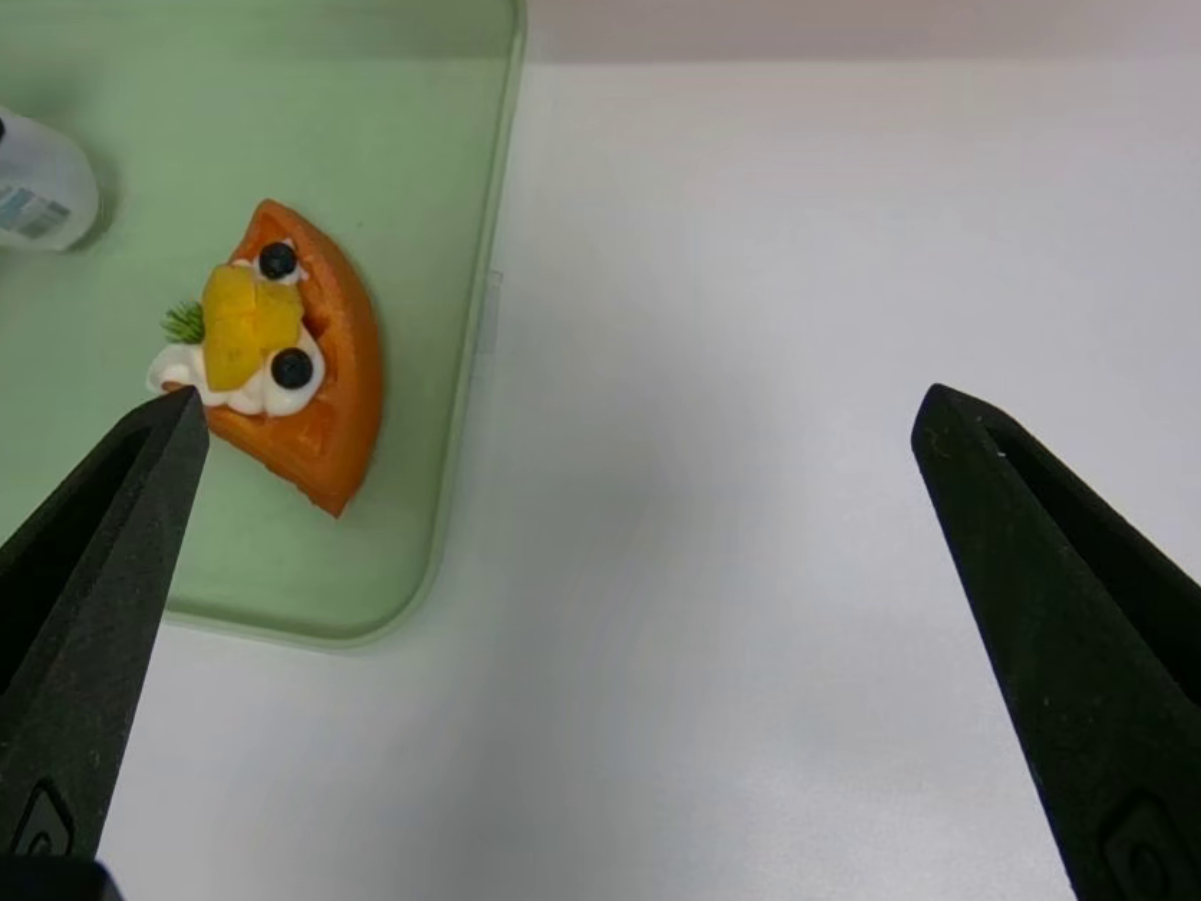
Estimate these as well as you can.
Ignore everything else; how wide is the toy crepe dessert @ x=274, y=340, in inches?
about 2.8 in
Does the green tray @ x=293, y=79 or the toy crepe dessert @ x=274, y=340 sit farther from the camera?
the green tray
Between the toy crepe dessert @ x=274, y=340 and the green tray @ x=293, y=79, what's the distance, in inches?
about 5.7 in
